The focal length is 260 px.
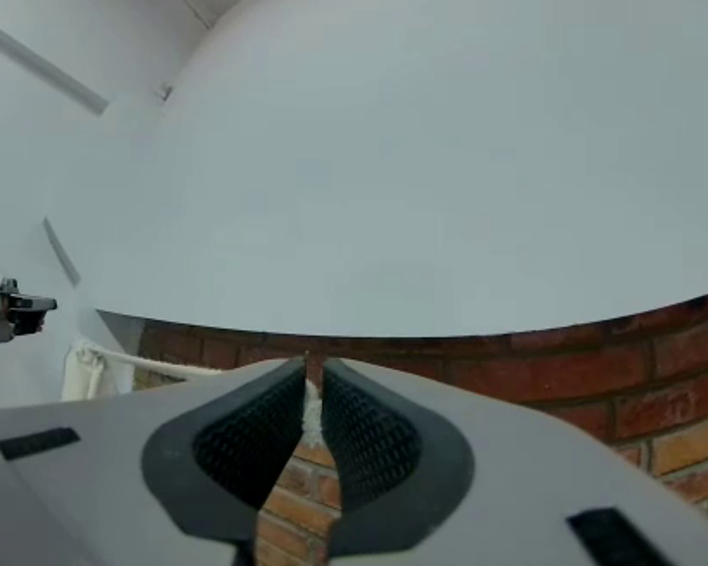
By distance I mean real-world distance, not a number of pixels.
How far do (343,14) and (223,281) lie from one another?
1.816ft

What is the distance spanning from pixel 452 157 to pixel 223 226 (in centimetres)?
30.8

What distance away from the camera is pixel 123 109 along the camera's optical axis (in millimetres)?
616

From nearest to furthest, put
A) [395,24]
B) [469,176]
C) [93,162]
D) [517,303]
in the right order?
[517,303] < [469,176] < [395,24] < [93,162]

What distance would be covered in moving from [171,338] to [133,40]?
4.347 ft

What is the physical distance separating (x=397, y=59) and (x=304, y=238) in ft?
0.883

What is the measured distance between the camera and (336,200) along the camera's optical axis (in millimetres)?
258

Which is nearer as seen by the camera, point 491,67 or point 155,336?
point 491,67

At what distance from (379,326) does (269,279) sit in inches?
5.28

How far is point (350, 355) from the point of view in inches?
14.48

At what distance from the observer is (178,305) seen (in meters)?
0.347

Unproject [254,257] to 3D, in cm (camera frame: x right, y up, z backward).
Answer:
(-11.9, 2.9, -29.3)

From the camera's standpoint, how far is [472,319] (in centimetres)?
18.3

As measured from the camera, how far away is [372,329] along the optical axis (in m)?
0.214

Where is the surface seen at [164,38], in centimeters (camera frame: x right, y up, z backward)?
(-92.4, 118.7, -72.2)

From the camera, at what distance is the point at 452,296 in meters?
0.193

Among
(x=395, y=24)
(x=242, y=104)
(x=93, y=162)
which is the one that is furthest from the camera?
(x=93, y=162)

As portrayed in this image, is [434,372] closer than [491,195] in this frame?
No

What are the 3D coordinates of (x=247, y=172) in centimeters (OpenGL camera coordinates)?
(-15.9, 16.3, -34.3)

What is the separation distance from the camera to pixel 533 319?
165 mm

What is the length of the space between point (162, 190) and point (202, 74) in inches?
21.39

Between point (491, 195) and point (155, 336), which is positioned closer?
point (491, 195)

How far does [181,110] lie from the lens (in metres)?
0.609
